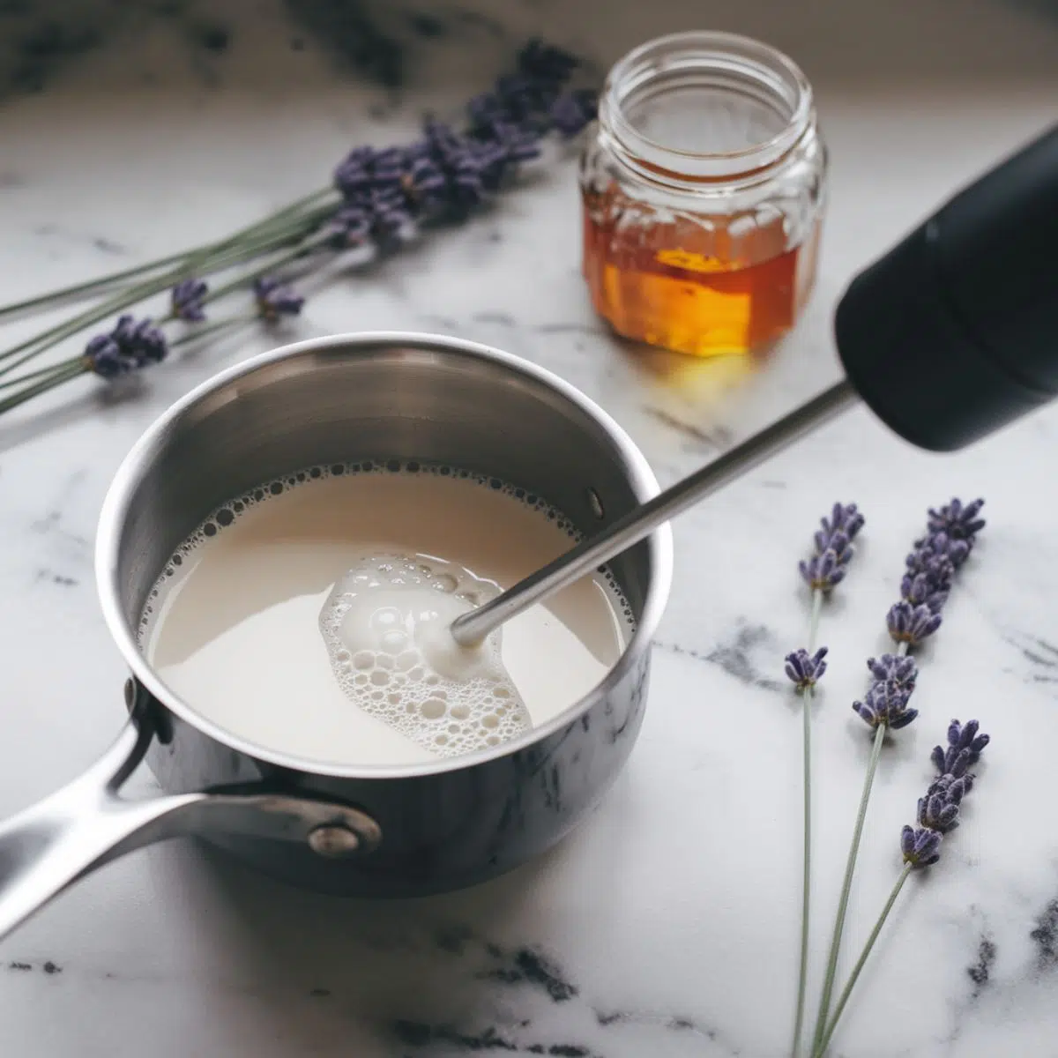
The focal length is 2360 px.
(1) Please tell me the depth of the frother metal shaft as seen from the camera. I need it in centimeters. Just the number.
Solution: 51.4
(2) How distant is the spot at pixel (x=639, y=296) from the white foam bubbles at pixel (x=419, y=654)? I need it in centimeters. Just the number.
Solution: 15.3
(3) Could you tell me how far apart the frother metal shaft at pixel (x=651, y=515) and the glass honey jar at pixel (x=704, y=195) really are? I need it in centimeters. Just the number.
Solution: 16.9
